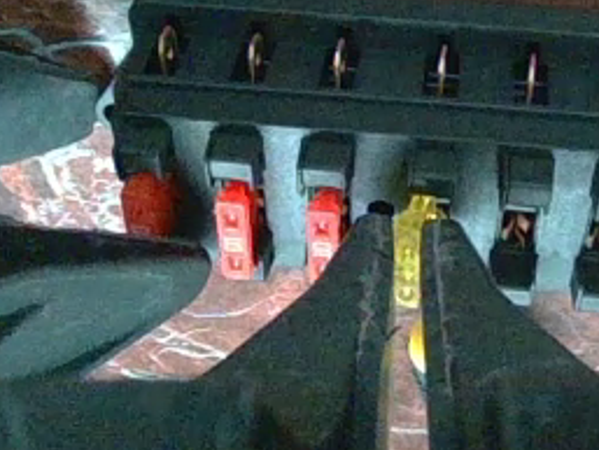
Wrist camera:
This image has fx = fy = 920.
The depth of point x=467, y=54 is 5.8 inches.
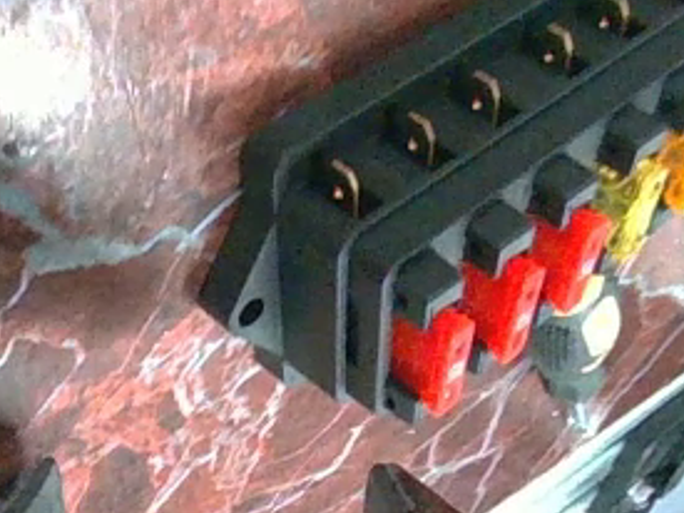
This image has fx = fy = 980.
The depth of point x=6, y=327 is 4.9 inches.
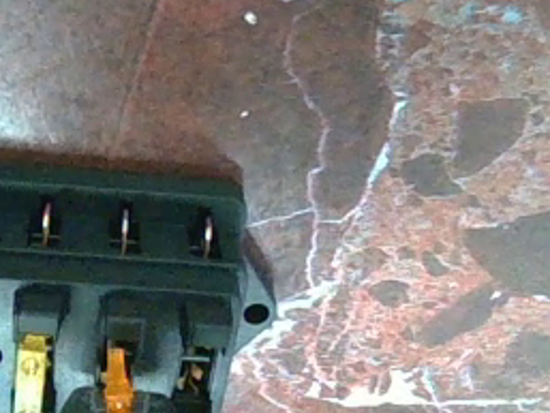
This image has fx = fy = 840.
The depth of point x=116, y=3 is 5.8 inches.
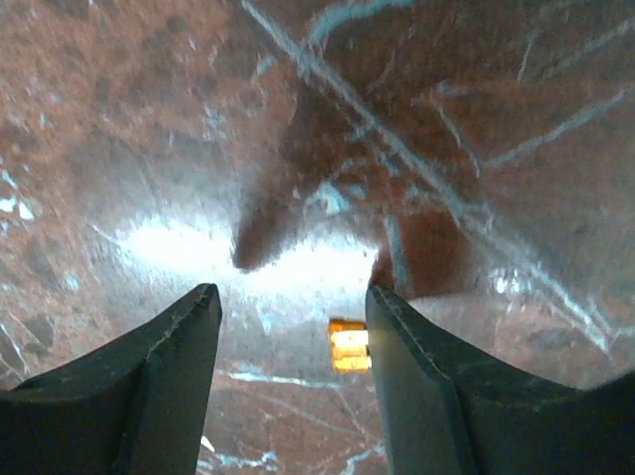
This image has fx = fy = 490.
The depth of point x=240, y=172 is 5.5 inches.
